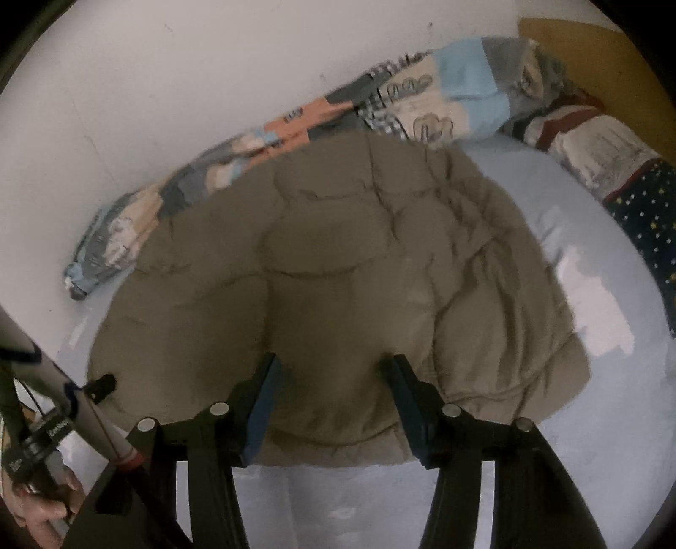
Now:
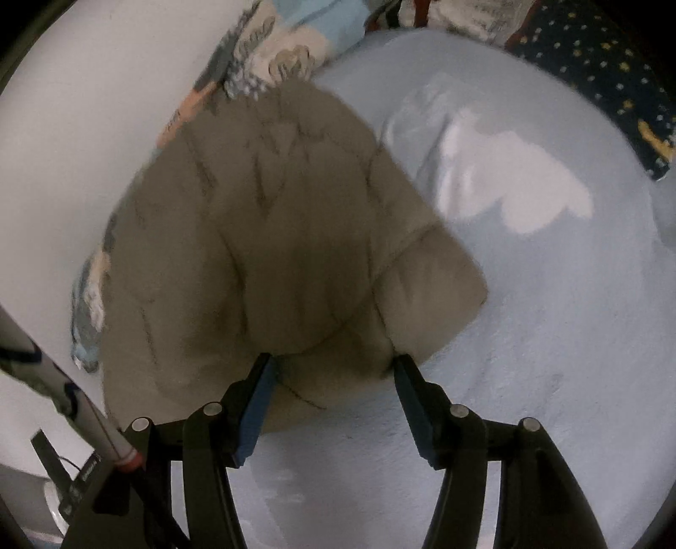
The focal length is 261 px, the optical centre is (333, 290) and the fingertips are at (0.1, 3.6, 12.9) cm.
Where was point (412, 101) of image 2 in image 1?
[534, 224]
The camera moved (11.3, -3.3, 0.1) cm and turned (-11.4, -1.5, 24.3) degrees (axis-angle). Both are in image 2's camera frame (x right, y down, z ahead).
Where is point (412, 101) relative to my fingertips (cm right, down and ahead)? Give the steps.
Match in image 1: (534, 224)
Lens distortion: too large to triangulate
Depth ≈ 21.4 cm
Right of the camera ≈ 8.5 cm
Down from the camera ≈ -20.2 cm
From the fingertips = (right, down, depth) - fingertips = (8.5, -20.2, 21.4) - (0.1, 3.6, 12.9) = (8.4, -23.8, 8.5) cm
Would the fingertips close on that exact spot? no
